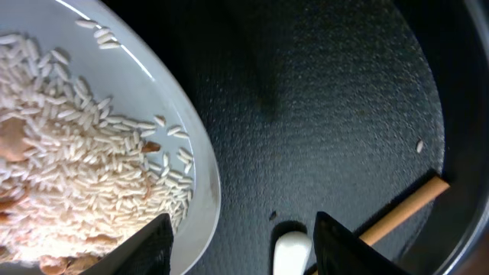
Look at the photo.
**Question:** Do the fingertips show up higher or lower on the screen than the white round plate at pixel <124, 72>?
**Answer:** lower

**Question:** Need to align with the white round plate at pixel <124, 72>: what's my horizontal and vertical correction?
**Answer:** 2 inches to the left, 2 inches up

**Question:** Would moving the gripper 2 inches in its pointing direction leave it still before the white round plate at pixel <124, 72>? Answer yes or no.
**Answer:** no

